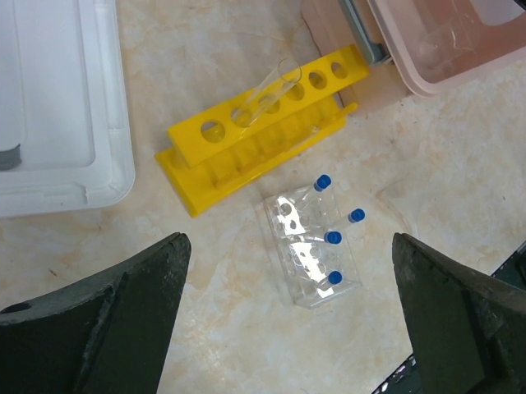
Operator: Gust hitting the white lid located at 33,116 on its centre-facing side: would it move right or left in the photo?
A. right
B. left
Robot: B.
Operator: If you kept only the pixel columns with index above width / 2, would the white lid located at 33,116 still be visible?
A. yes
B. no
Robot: B.
